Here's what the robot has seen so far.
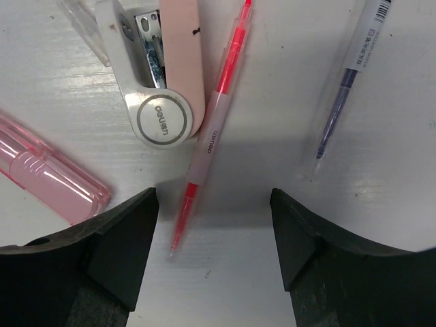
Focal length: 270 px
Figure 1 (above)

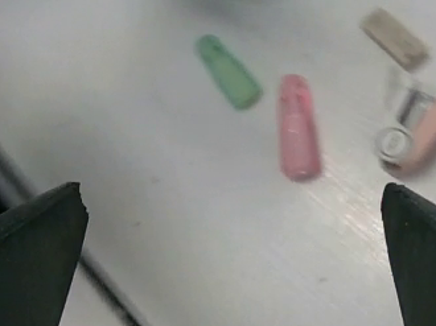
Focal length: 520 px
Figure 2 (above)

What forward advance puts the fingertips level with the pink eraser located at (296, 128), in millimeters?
172 mm

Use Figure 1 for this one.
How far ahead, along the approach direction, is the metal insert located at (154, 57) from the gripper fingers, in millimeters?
24 mm

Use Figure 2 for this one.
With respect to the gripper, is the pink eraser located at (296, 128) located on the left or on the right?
Right

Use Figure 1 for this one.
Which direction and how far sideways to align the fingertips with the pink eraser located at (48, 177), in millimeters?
Left by 86 mm

